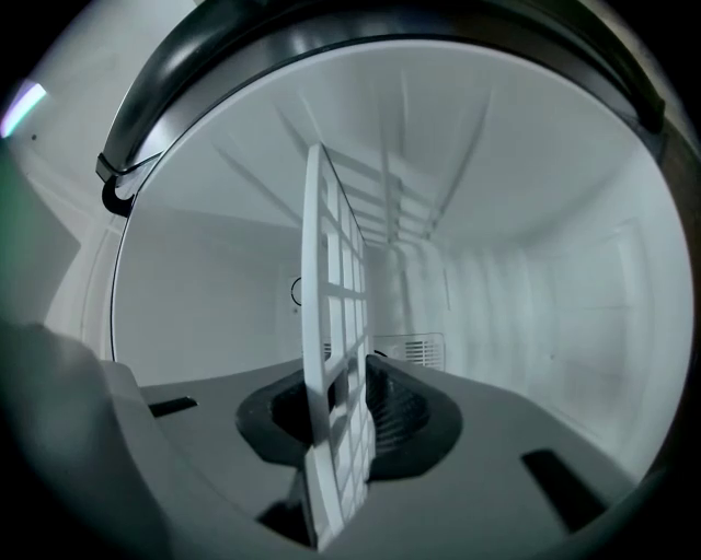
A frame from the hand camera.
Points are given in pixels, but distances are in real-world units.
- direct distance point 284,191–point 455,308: 23.2 cm
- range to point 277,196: 10.8 cm
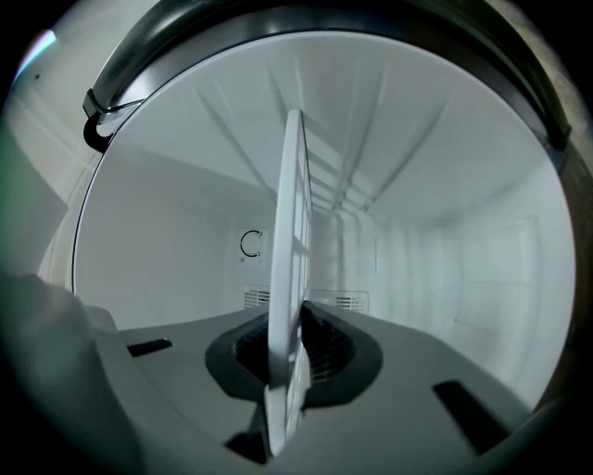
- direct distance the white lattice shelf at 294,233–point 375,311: 21.5 cm
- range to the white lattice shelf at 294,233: 6.9 cm
